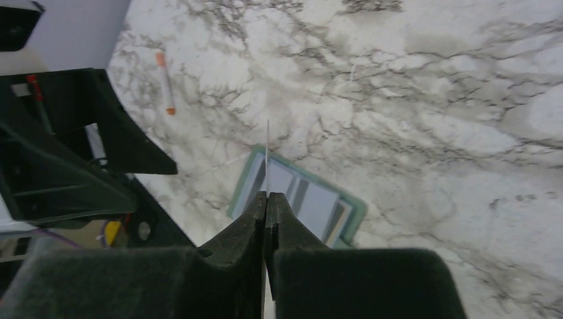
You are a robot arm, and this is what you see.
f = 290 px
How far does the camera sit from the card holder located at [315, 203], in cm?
around 30.5cm
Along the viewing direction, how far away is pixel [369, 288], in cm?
around 3.1cm
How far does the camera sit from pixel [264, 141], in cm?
around 36.6cm
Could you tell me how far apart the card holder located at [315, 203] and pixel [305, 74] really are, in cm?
around 15.1cm
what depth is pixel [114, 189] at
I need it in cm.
around 20.5cm
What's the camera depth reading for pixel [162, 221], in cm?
around 46.6cm
